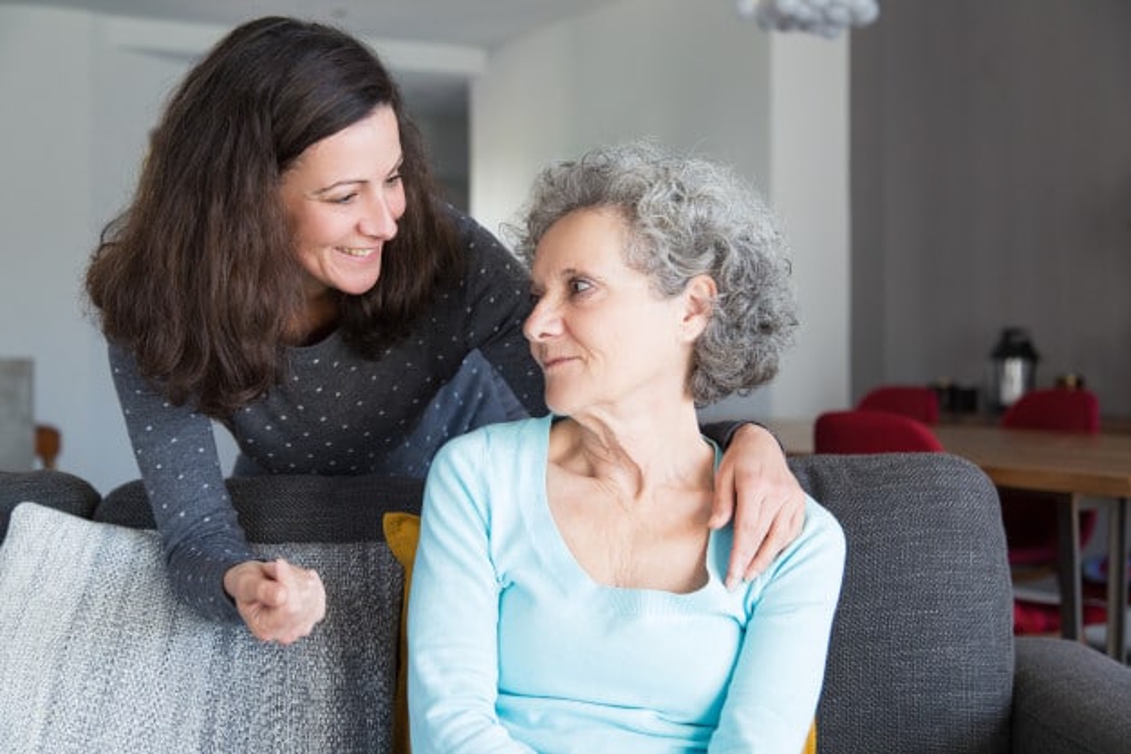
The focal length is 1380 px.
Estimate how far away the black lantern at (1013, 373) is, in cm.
594.1
